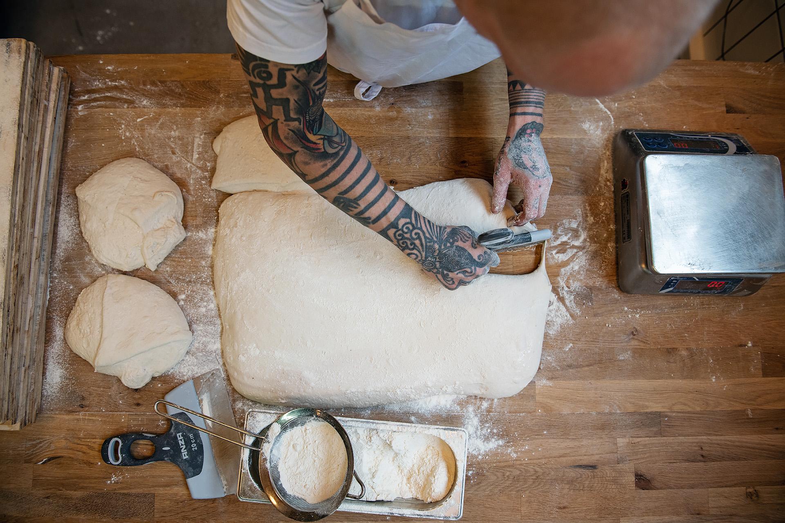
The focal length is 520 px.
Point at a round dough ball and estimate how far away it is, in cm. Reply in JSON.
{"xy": [128, 329], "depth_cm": 86.6}
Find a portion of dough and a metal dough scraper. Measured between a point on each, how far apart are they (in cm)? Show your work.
Portion of dough: pixel (366, 307), depth ≈ 87.1 cm
Metal dough scraper: pixel (187, 441), depth ≈ 88.6 cm
Difference across the image ≈ 38.1 cm
Depth difference = 88.6 − 87.1 = 1.5 cm
Total distance = √(difference across the image² + depth difference²) = √(38.1² + 1.5²) = 38.1 cm
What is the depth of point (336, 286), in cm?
87.5
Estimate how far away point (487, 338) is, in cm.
86.3
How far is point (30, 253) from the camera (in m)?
0.91
